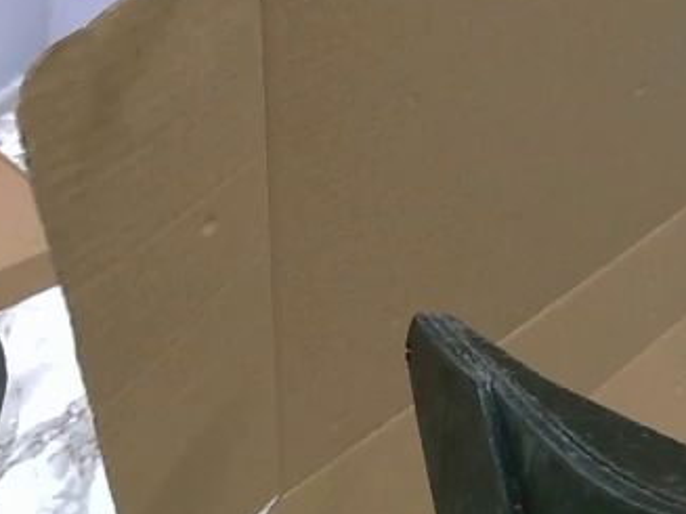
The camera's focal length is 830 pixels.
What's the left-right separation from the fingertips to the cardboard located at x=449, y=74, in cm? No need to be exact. 6 cm to the right
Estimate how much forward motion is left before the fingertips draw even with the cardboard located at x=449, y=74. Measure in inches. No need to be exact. 3 in
